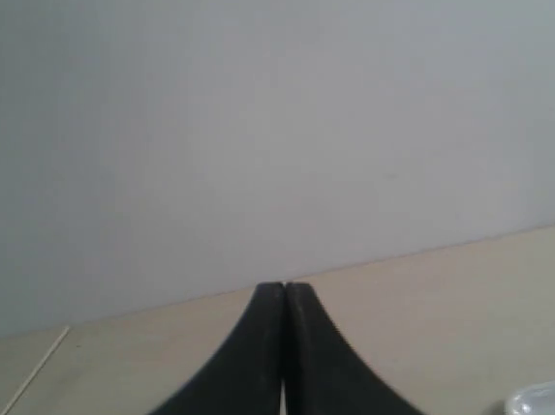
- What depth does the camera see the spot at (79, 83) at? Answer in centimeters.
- I'd estimate 59.2 centimeters.
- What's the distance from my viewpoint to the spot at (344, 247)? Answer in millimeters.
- Roughly 691 millimeters.
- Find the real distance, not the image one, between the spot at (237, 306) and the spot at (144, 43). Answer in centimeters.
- About 36.6 centimeters, straight-line.
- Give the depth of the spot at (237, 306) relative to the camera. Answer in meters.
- Maybe 0.672 meters.
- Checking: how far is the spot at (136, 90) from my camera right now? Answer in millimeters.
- I'd estimate 598 millimeters.
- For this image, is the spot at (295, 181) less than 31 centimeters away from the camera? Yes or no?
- no
